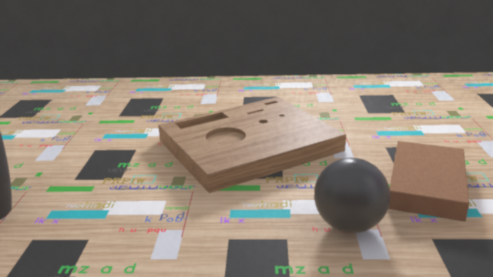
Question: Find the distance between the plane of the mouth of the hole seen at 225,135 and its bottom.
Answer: 0.6 centimeters

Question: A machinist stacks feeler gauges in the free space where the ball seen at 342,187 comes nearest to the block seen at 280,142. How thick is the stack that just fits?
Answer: 8.6 centimeters

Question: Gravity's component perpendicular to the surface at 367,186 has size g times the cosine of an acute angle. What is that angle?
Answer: 48°

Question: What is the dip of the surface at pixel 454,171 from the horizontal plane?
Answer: 0°

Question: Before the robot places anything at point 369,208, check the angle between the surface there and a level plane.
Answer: 79°

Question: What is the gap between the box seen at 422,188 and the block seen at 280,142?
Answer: 5.8 centimeters

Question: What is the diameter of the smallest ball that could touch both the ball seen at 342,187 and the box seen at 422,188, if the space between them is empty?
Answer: 1.7 centimeters

